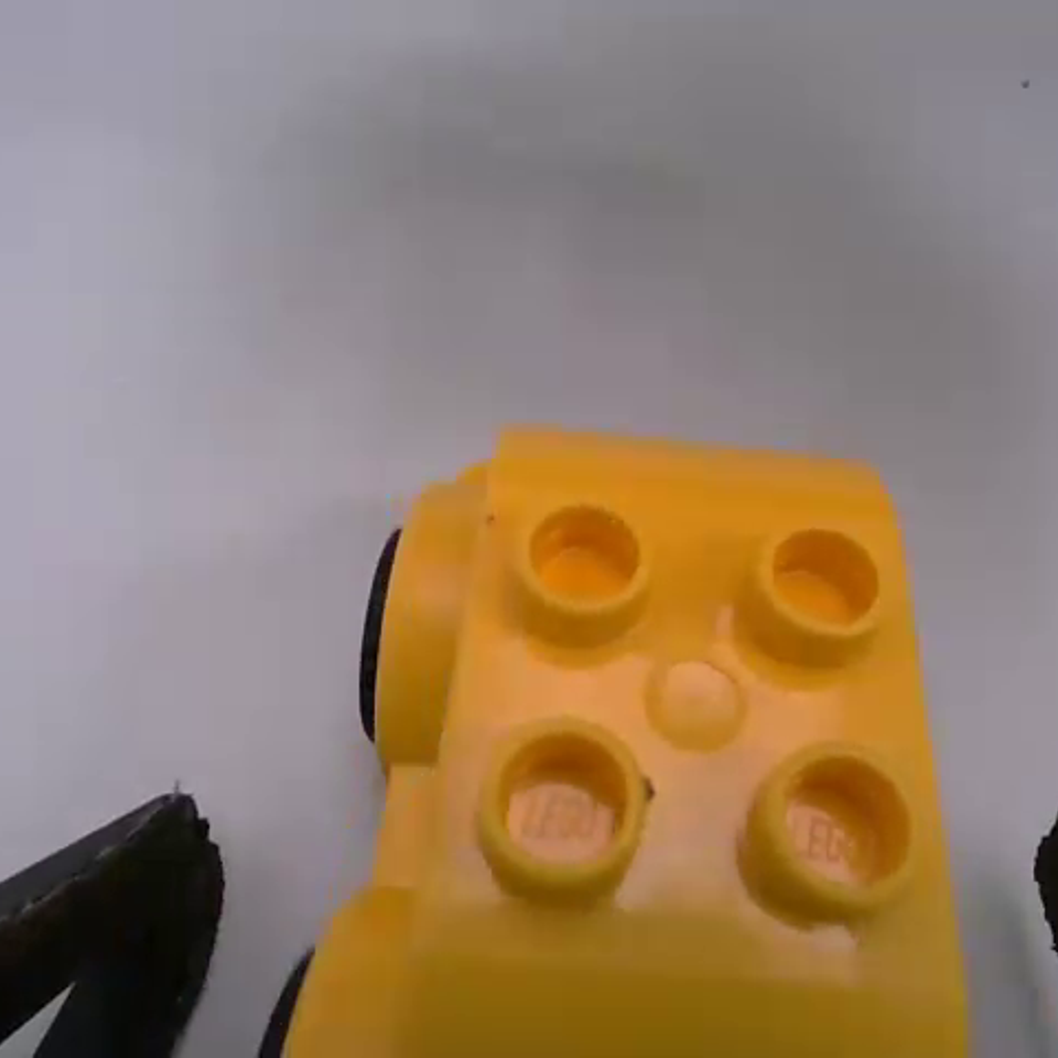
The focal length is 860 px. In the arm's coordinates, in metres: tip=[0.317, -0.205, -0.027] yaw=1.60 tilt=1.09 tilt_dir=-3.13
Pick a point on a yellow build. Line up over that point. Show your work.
Yellow build: pixel (781, 915)
Where the gripper would land: (620, 849)
Gap right in the picture ≈ 0.011 m
Gap up in the picture ≈ -0.014 m
Picture right, in the arm's axes = (cos(yaw), sin(yaw)) = (cos(1.60), sin(1.60)) = (-0.029, 1.000)
Picture up, in the arm's axes = (-sin(yaw), cos(yaw)) = (-1.000, -0.029)
Move = gap right × picture right + gap up × picture up = 0.011 × (-0.029, 1.000) + (-0.014) × (-1.000, -0.029) = (0.014, 0.011) m
Target = tip + move = (0.317, -0.205) + (0.014, 0.011) = (0.331, -0.194) m
Distance to move = √(0.014² + 0.011²) = 0.018 m
Lined up to begin with (within 0.02 m)? 0.018 < 0.02, so yes
